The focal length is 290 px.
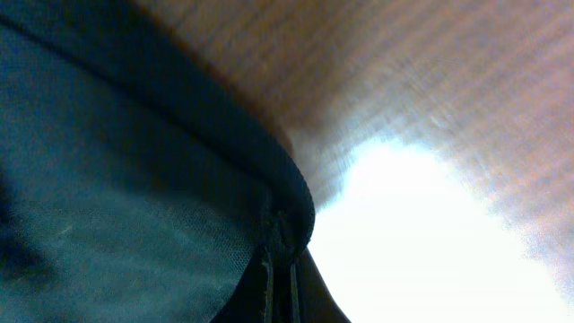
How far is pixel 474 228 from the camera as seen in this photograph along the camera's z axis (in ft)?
0.321

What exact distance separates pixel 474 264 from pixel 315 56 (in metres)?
0.094

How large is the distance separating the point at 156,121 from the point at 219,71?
0.023m

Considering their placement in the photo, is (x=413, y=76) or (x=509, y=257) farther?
(x=509, y=257)

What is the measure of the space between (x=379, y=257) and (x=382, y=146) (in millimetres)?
44

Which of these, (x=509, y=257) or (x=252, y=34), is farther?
(x=509, y=257)

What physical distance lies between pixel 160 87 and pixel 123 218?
0.047 metres

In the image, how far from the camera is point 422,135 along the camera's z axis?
84 millimetres

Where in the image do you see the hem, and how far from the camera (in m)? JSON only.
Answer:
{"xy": [270, 170], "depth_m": 0.086}

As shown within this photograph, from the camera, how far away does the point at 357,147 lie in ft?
0.284

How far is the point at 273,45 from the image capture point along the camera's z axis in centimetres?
7.5

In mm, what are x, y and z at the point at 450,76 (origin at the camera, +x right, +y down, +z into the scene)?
(44, -22, 76)

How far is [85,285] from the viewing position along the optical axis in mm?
113

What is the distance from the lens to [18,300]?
0.119 m

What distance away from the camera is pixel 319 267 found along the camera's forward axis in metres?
0.109

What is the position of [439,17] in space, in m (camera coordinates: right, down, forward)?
(0.038, -0.035, 0.070)

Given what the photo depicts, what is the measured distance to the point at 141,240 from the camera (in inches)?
3.92
